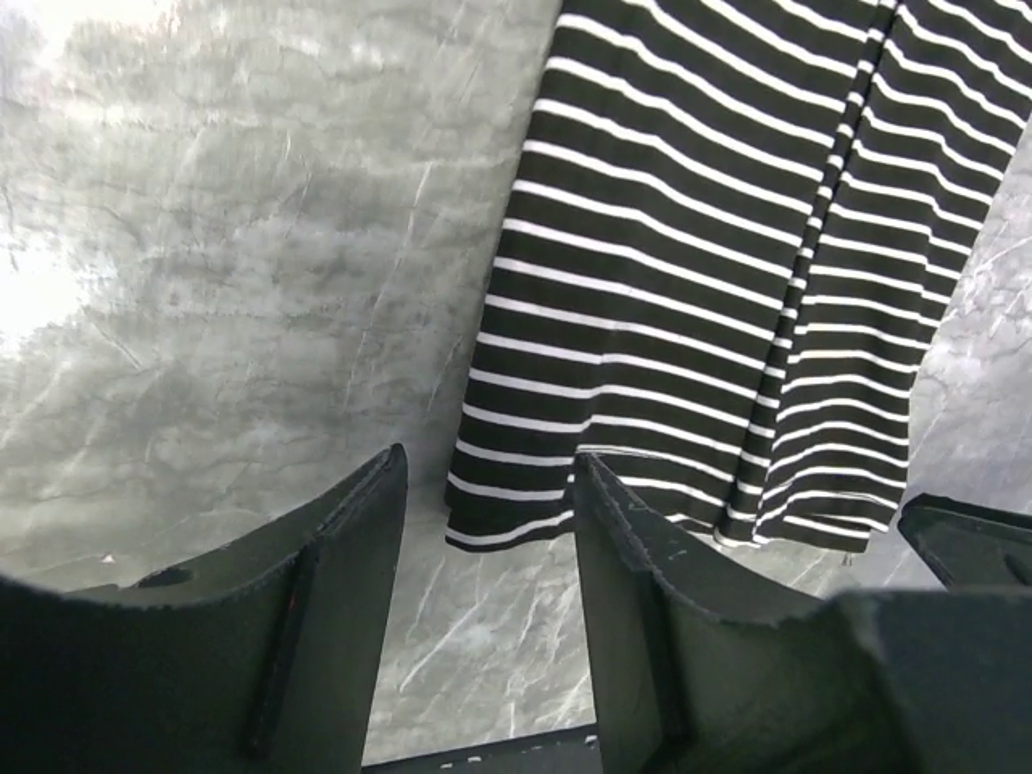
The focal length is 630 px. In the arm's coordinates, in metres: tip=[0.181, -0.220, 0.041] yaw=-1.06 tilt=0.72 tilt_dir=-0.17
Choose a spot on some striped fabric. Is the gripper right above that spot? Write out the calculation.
Striped fabric: at (758, 181)
Spot straight below the gripper: (437, 420)
Gap right in the image ≈ 0.097 m
Gap up in the image ≈ 0.063 m
Image right, in the arm's axes = (cos(yaw), sin(yaw)) = (cos(-1.06), sin(-1.06)) = (0.489, -0.872)
Image up, in the arm's axes = (-sin(yaw), cos(yaw)) = (0.872, 0.489)
Move = gap right × image right + gap up × image up = 0.097 × (0.489, -0.872) + 0.063 × (0.872, 0.489) = (0.102, -0.054) m
New position = tip + move = (0.181, -0.220) + (0.102, -0.054) = (0.283, -0.274) m
Distance to move = √(0.102² + (-0.054)²) = 0.115 m
Lined up (within 0.02 m)? 0.115 ≥ 0.02, so no
